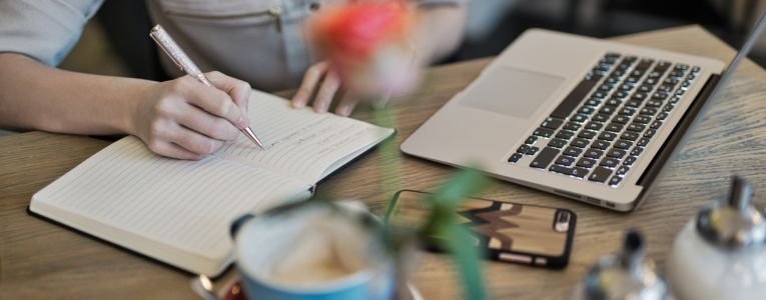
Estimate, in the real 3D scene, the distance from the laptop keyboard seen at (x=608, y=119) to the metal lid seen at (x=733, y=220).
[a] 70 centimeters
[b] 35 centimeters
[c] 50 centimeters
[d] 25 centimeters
d
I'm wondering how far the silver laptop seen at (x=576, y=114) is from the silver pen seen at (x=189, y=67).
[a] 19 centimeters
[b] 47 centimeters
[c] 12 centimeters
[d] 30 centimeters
d
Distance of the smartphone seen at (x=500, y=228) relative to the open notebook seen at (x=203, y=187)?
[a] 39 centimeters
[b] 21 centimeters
b
